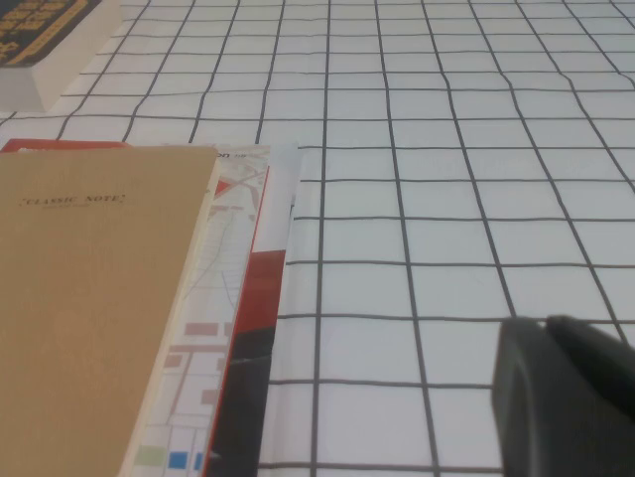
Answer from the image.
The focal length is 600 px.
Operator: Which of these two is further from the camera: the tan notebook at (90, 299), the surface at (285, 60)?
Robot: The surface at (285, 60)
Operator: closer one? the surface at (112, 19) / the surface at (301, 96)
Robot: The surface at (301, 96)
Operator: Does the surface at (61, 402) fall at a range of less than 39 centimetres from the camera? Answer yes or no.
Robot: Yes
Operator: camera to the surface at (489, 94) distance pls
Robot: 46.1 centimetres
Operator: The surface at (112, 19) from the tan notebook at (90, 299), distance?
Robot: 40.2 centimetres
